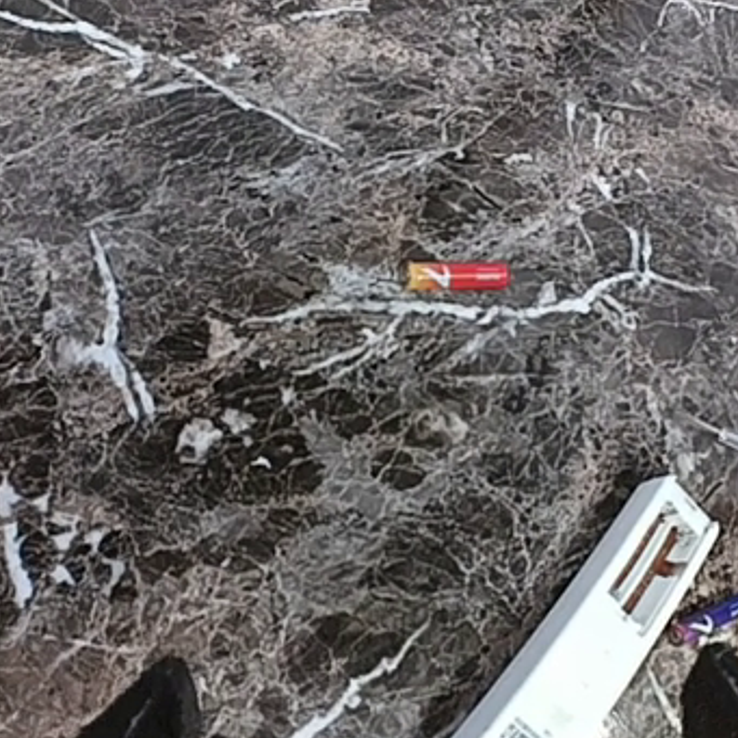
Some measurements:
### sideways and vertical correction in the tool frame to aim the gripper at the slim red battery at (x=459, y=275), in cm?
You'd move 0.9 cm to the right and 2.0 cm down.

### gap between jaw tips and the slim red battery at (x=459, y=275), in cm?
Looks like 20.5 cm.

